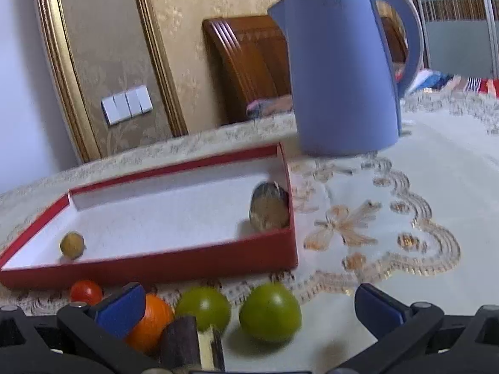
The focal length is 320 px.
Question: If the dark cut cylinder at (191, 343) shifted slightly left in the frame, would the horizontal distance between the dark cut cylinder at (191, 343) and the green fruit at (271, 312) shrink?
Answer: no

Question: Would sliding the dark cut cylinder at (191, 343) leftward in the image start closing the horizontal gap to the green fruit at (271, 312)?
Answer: no

